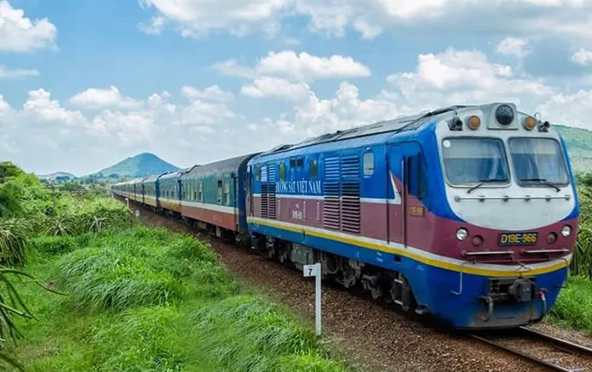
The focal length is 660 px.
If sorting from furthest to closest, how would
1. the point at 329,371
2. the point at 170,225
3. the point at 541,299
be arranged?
the point at 170,225, the point at 541,299, the point at 329,371

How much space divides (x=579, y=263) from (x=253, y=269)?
7441mm

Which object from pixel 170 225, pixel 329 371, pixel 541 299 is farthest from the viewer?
pixel 170 225

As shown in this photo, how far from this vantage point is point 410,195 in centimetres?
896

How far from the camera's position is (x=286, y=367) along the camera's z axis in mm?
6940

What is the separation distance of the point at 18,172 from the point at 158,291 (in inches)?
1935

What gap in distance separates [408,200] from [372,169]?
1.32 m

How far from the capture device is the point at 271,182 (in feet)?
54.7

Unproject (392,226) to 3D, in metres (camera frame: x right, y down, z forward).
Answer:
(1.40, 0.58, 9.53)

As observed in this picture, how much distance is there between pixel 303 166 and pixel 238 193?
714 cm

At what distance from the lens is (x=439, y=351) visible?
8.13 metres

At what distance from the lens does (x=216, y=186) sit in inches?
940

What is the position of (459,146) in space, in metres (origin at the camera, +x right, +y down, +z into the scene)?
(2.13, -0.52, 8.61)

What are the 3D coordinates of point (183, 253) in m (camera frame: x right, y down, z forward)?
(-2.65, 1.59, 15.54)

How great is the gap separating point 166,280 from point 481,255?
17.5 ft

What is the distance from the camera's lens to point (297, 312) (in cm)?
1075

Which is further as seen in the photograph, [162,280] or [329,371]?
[162,280]

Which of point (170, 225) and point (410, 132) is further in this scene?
point (170, 225)

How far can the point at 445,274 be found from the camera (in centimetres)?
827

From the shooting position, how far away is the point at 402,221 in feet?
30.2

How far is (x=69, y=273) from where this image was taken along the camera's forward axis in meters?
13.0

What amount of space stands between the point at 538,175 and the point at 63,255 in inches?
529

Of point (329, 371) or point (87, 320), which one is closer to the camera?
point (329, 371)
